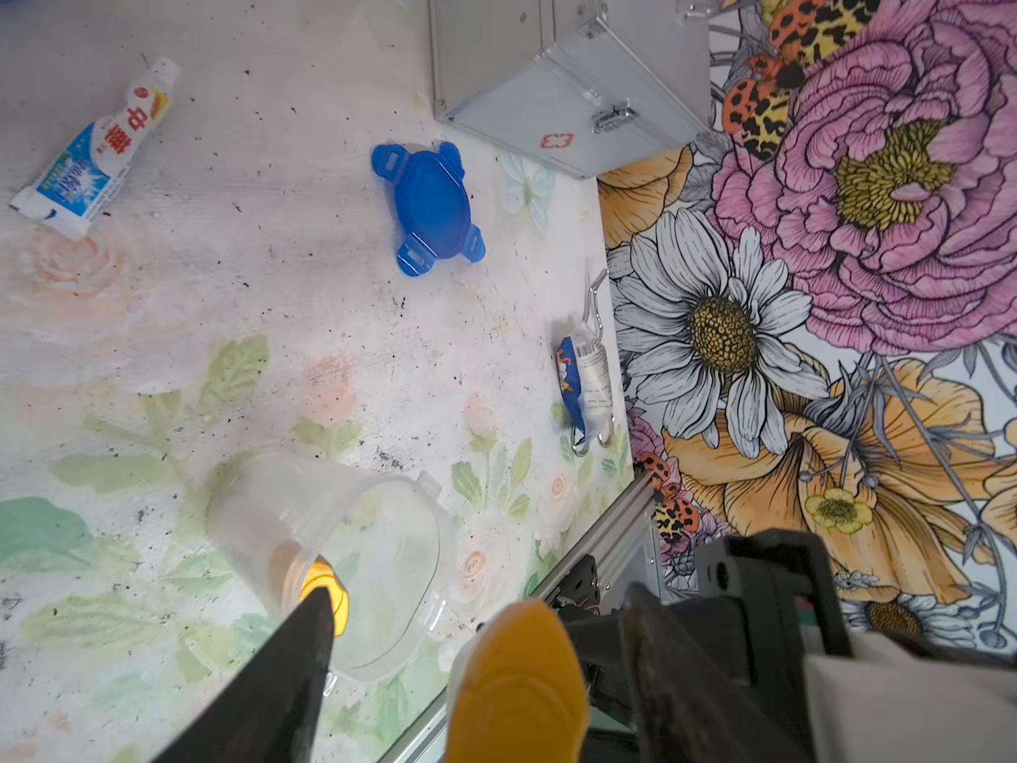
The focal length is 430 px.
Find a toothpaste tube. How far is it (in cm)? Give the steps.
Position in the image: (79, 184)
Edges: (43, 222), (169, 100)
Size in pixels = sqrt((169 - 43)^2 + (222 - 100)^2) = 175 px
Actual size: about 8.7 cm
Depth = focal length * actual size / size in pixels = 430 * 8.7 / 175 = 21.4 cm
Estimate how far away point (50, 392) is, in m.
0.211
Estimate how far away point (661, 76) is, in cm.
35.6
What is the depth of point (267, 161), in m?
0.286
